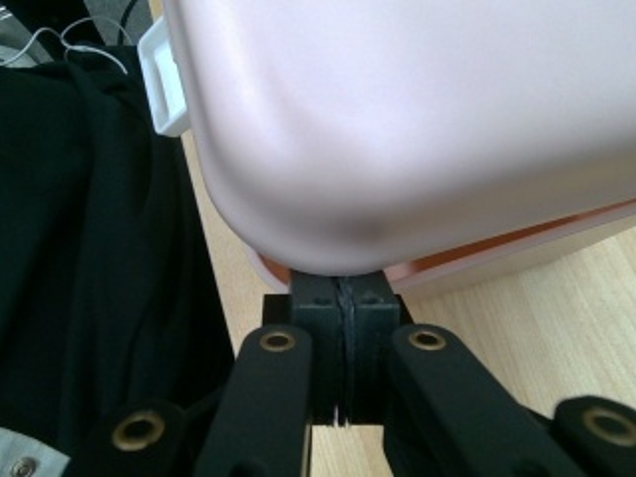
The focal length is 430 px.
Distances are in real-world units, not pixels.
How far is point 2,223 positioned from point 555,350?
301 mm

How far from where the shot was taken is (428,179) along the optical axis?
74mm

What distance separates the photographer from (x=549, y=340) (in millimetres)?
223

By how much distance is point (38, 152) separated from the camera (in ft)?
0.84

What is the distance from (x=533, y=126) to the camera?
0.08 metres

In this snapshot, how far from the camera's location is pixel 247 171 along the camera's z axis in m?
0.07

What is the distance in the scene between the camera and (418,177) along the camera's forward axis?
0.243 feet

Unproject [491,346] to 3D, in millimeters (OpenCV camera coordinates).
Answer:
(88, 55, 225)

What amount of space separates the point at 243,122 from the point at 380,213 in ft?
0.09

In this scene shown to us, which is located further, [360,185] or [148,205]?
[148,205]

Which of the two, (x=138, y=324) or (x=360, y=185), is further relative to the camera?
(x=138, y=324)

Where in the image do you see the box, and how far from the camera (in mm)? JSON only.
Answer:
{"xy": [426, 120], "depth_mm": 74}

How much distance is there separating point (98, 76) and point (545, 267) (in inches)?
12.63

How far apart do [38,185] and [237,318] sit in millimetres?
143

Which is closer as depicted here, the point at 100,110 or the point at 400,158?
the point at 400,158

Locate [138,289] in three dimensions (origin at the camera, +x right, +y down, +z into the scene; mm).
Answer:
(-104, 29, 244)

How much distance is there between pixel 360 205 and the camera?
75 millimetres

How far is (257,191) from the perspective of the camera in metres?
0.08
